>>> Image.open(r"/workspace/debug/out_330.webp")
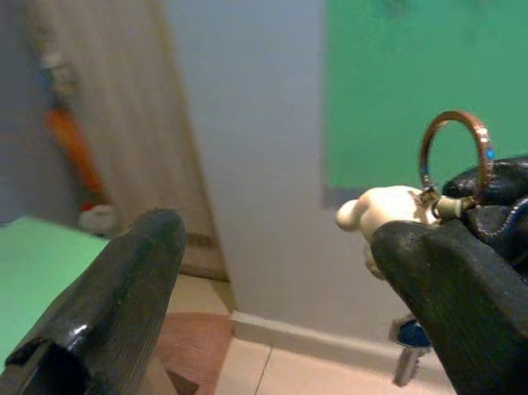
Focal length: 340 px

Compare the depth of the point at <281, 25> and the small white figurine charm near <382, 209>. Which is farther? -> The point at <281, 25>
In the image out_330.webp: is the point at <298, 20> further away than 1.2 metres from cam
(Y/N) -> N
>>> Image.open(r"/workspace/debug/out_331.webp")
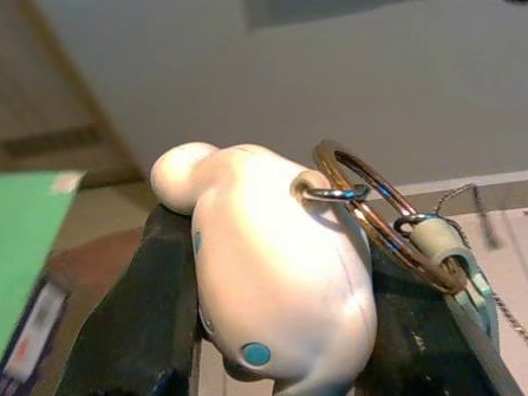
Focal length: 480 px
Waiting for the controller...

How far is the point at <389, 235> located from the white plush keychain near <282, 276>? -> 0.017 metres
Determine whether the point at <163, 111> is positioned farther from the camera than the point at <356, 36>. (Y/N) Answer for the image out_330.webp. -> Y
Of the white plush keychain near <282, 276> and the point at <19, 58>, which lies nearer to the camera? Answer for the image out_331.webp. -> The white plush keychain near <282, 276>
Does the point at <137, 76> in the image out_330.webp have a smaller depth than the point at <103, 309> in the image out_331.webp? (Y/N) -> N
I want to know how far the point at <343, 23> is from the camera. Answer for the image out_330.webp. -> 0.502 metres
